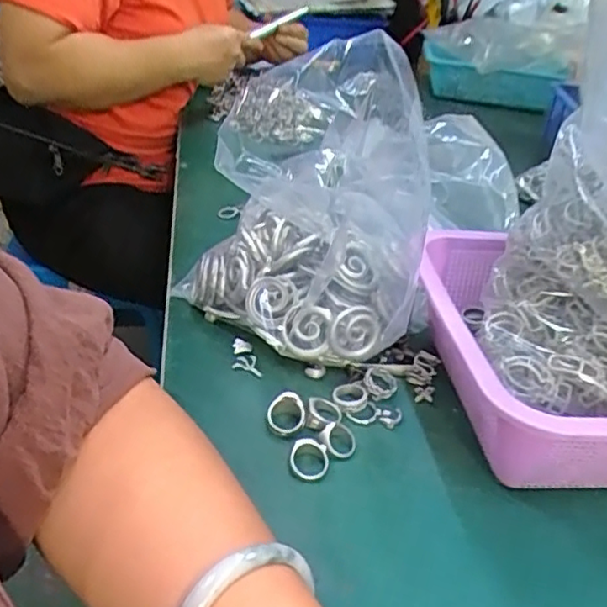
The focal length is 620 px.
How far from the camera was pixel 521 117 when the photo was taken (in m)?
1.11

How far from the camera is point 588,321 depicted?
368mm

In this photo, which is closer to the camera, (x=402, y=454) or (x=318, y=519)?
(x=318, y=519)

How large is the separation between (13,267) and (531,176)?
64.1 centimetres

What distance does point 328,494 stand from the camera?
35.9 centimetres

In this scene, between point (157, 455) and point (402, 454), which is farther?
point (402, 454)

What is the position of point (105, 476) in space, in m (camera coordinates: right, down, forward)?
(-0.085, 0.075, 0.269)

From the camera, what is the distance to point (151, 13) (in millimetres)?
763

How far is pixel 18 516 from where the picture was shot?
259 mm

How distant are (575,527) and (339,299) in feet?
0.66

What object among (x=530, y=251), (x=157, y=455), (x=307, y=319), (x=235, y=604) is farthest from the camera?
(x=307, y=319)

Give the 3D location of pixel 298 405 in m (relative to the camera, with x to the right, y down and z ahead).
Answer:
(-0.003, 0.065, 0.398)

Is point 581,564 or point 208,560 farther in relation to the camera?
point 581,564

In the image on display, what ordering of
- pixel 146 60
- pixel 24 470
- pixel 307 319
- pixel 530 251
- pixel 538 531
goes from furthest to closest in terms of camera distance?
pixel 146 60 → pixel 307 319 → pixel 530 251 → pixel 538 531 → pixel 24 470

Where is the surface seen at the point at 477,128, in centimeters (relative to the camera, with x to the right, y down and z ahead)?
(18.6, -18.8, 66.8)

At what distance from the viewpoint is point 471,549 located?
0.34 m

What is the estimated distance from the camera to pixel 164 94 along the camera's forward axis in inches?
34.22

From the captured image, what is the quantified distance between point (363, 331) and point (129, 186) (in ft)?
1.88

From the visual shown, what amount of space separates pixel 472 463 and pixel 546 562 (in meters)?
0.07

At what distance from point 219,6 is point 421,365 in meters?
0.73

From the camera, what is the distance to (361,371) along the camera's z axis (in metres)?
0.44

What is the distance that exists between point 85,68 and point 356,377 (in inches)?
21.54

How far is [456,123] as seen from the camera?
0.68 meters
